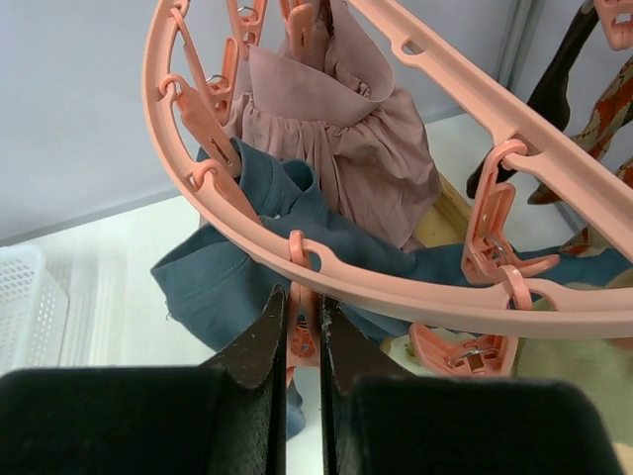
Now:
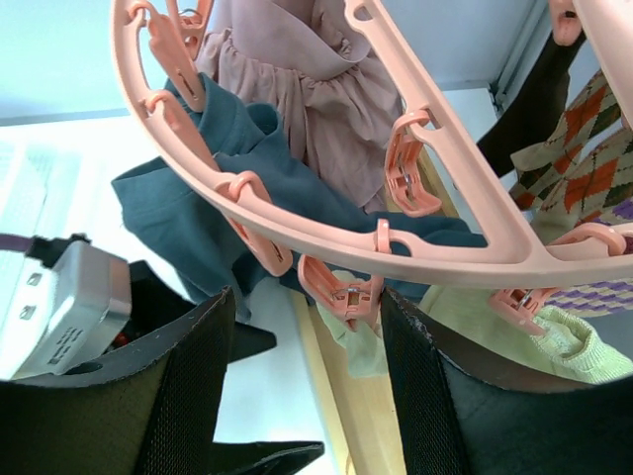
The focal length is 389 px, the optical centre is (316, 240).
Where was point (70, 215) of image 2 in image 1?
[96, 320]
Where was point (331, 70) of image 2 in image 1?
[357, 115]
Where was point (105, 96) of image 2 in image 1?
[110, 192]
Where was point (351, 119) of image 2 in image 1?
[382, 160]
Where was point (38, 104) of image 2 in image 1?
[49, 215]
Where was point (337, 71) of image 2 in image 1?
[362, 115]
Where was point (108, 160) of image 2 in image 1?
[125, 256]
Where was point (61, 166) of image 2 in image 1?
[79, 271]
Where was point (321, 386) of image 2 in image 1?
hidden
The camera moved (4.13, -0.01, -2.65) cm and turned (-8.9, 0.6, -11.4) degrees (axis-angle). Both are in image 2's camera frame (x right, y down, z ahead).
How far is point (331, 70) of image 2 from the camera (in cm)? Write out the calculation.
Match in image 1: (357, 115)
Lens distortion: small
Without the rotation = (357, 115) rotated by (8.9, -0.6, 11.4) degrees = (387, 56)
Disparity in x = 387 − 331 = 56 px
Pixels from centre = 387 − 316 = 71 px
Depth = (focal length × move right − pixels from centre × move ahead) ÷ disparity = (389 × 4.13 − 71 × (-2.65)) ÷ 56 = (1606.57 − (-188.15)) ÷ 56 = 1794.72 ÷ 56 = 32.0 cm
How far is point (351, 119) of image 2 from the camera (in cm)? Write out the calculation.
Match in image 1: (382, 160)
Lens distortion: small
Without the rotation = (382, 160) rotated by (8.9, -0.6, 11.4) degrees = (402, 110)
Disparity in x = 402 − 351 = 51 px
Pixels from centre = 402 − 316 = 86 px
Depth = (focal length × move right − pixels from centre × move ahead) ÷ disparity = (389 × 4.13 − 86 × (-2.65)) ÷ 51 = (1606.57 − (-227.9)) ÷ 51 = 1834.47 ÷ 51 = 36.0 cm
